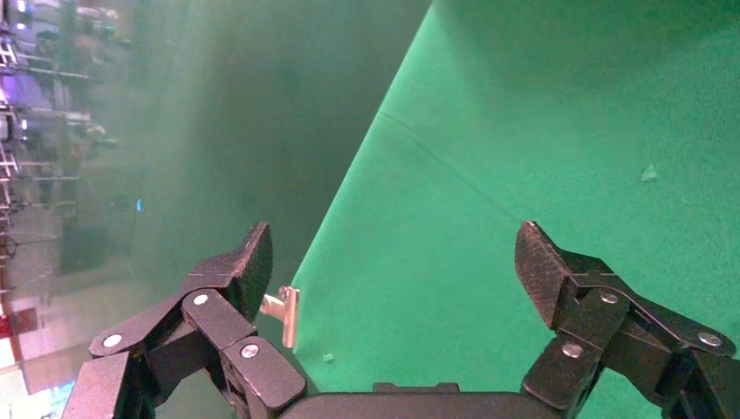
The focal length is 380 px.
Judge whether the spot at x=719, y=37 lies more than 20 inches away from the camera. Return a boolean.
False
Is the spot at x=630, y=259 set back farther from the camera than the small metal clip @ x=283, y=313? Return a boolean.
False
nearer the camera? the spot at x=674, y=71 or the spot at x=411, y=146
The spot at x=674, y=71.
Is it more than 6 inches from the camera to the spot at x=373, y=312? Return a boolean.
True
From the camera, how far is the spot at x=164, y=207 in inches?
Roughly 26.3 inches.
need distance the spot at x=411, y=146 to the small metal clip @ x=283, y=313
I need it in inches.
Roughly 10.3 inches.
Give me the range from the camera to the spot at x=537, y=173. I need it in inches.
Roughly 9.9 inches.
